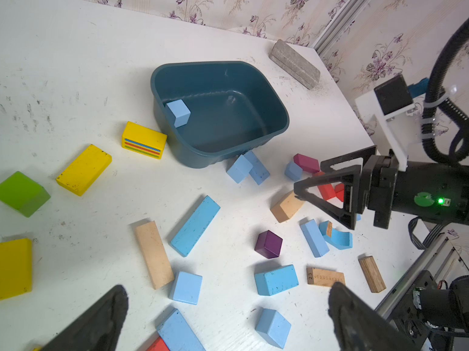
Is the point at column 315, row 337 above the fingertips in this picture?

nope

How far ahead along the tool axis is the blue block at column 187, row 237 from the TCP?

6 in

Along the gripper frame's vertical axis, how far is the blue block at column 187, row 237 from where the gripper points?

down 4 in

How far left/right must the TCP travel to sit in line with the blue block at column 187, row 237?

left 2 in

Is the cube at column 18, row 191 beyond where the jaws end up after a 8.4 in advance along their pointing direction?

nope

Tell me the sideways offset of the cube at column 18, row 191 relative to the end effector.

left 9 in

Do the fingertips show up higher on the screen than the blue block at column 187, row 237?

nope

